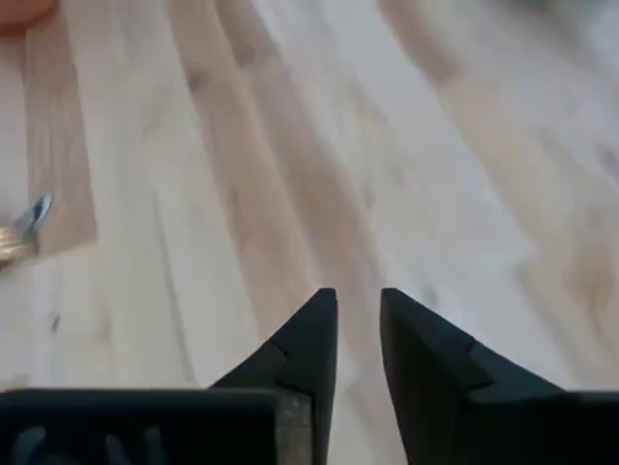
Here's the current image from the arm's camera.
Next, the distance between pixel (66,53) and pixel (106,260).
(a) 38 centimeters
(b) 23 centimeters
b
How far is pixel (106,260) from me, looking through this camera?
(a) 29 centimeters
(b) 44 centimeters
a
Let me know the depth of pixel (341,248).
(a) 14 centimeters
(b) 27 centimeters
b
Which sits in front relative to the camera, pixel (584,83) or pixel (10,63)?
(a) pixel (584,83)
(b) pixel (10,63)
a
